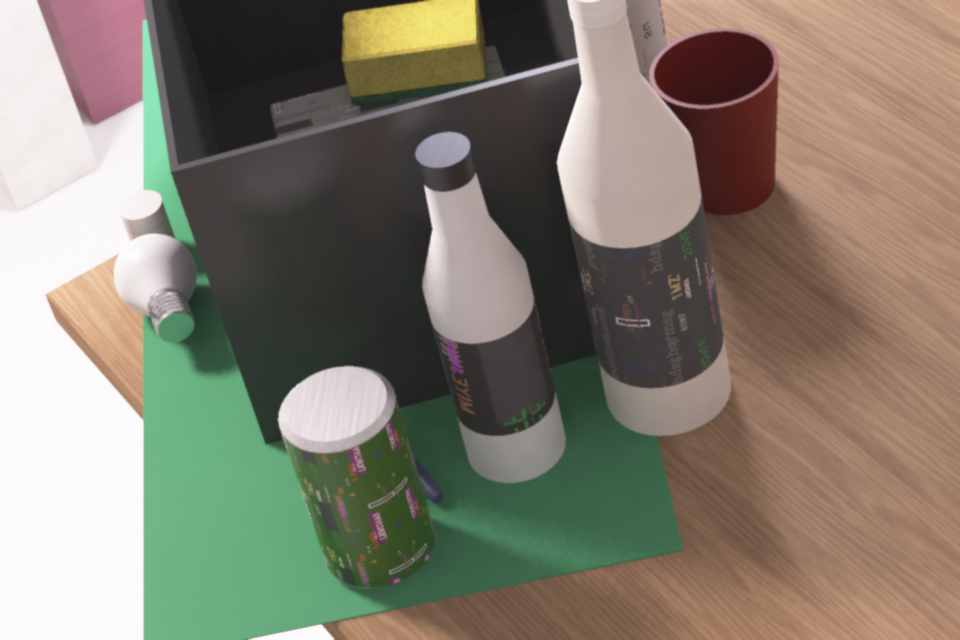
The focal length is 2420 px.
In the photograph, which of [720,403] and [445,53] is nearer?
[720,403]

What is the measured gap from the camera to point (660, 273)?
4.448 feet

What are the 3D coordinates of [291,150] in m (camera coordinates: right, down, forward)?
(-0.106, -0.095, 1.359)

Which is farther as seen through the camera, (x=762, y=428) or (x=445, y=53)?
(x=445, y=53)

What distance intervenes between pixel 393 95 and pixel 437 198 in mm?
356

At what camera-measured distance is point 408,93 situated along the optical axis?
1653 millimetres

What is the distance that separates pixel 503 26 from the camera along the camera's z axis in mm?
1772

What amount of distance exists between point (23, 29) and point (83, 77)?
0.21 metres

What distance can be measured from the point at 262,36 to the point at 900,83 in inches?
18.04

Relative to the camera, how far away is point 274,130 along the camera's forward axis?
1.73 metres

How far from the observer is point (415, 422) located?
1.49 m

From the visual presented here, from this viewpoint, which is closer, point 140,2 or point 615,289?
point 615,289

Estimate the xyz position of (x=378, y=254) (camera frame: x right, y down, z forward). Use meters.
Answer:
(-0.059, -0.038, 1.419)

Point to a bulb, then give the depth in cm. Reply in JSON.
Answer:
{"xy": [158, 283], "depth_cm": 156.6}

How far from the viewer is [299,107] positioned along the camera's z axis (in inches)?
65.90

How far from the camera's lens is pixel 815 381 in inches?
57.20

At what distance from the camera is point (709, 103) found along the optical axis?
62.64 inches

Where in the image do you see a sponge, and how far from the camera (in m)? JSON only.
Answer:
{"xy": [413, 50], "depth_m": 1.633}

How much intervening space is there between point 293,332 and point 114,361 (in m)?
0.19
